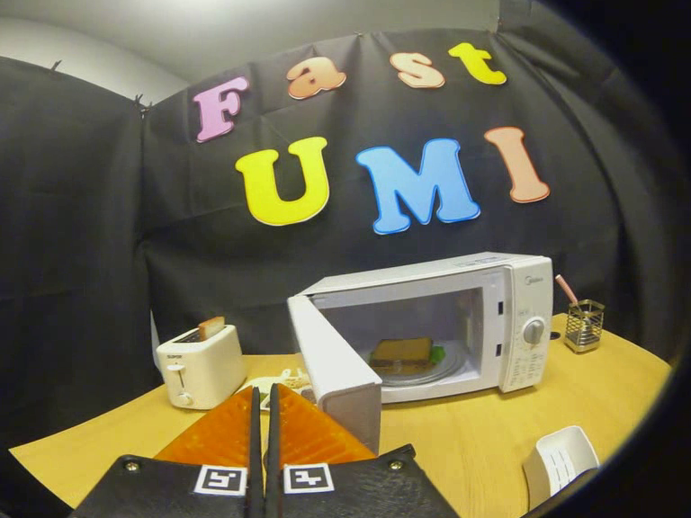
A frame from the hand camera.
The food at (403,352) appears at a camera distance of 529 millimetres.
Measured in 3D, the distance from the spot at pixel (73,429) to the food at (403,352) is 697 millimetres.
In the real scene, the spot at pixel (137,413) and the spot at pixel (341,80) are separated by 1279 millimetres, point to point.
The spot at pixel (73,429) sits 290 millimetres from the camera.
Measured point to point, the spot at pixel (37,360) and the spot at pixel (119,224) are 619 millimetres apart.
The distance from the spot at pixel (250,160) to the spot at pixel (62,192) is 656 millimetres.
